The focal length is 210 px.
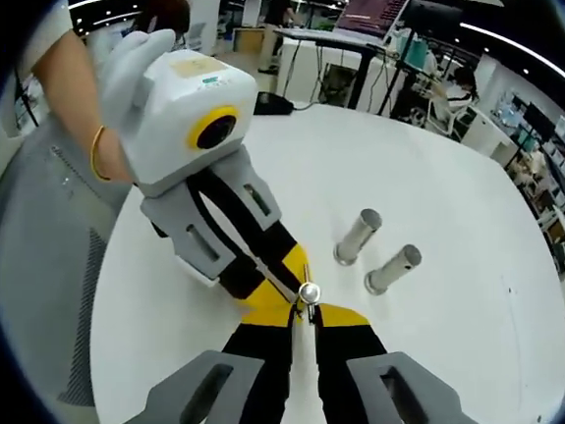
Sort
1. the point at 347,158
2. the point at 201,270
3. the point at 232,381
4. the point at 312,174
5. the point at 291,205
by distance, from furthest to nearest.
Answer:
1. the point at 347,158
2. the point at 312,174
3. the point at 291,205
4. the point at 201,270
5. the point at 232,381

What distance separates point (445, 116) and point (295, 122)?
211.1cm

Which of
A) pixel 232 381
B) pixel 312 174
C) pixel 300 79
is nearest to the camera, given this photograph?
pixel 232 381

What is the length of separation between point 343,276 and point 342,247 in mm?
29

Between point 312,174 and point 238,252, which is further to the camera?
point 312,174

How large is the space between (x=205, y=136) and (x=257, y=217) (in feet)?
0.222

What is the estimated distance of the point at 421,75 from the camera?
115.8 centimetres

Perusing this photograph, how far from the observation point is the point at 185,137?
3.03 inches

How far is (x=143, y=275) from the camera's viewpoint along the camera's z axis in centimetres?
16.4

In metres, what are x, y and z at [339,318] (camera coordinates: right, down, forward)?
(0.025, 0.049, 0.084)

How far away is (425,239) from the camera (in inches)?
8.84

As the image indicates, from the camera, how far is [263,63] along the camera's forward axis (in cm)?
293.1

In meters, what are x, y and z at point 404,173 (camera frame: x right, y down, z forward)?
(0.206, -0.067, 0.307)

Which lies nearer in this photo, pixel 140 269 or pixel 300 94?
pixel 140 269

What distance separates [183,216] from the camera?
113 millimetres

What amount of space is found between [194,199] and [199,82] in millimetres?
72

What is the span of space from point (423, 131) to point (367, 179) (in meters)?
0.375

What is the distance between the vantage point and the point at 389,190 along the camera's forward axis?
27.3cm

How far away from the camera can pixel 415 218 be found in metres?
0.246

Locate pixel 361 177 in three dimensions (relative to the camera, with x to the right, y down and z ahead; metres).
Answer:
(0.113, -0.051, 0.283)

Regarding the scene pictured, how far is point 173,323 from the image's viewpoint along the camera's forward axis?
5.62 inches

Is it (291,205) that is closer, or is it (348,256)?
(348,256)

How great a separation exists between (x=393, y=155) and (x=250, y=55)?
4853 millimetres
